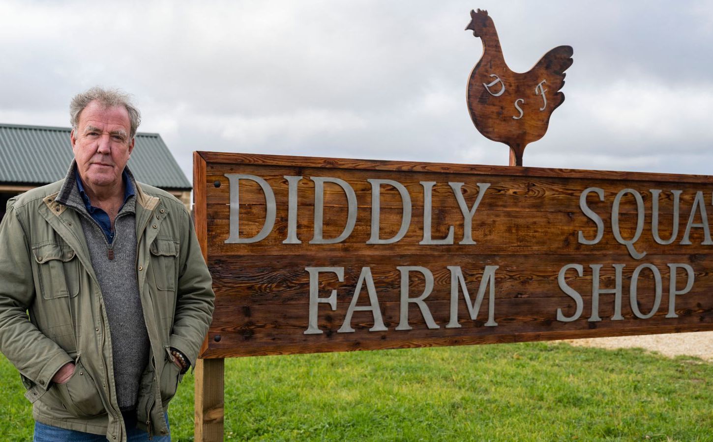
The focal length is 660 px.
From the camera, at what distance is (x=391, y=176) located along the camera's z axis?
409 centimetres

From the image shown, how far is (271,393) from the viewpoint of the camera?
20.1 ft

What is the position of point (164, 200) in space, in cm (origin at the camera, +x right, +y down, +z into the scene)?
(-76, -8, 259)

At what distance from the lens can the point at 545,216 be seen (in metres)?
4.49

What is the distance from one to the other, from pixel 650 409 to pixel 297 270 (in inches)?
152

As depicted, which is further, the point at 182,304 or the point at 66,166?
the point at 66,166

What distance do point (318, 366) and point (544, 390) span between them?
2.40 metres

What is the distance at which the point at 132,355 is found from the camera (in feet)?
7.69

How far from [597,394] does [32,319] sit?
18.0ft

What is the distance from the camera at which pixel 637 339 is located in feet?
33.2

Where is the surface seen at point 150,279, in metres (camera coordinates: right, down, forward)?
(-0.75, 0.22, 2.40)

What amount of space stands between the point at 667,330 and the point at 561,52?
2225 millimetres

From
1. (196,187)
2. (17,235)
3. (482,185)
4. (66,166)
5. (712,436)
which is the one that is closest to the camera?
(17,235)

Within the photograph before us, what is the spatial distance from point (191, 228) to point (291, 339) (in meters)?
1.44

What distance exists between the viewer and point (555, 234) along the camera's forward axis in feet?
14.8

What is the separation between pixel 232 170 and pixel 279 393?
120 inches

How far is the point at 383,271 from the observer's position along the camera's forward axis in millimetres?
4082

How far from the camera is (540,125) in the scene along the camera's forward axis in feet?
15.4

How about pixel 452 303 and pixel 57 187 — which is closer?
pixel 57 187

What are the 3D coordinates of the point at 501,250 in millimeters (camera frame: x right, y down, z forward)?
(966, 198, 4375)

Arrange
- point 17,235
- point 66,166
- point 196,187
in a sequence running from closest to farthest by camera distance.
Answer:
1. point 17,235
2. point 196,187
3. point 66,166

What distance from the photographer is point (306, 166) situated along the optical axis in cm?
387

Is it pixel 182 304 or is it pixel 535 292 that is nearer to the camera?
pixel 182 304
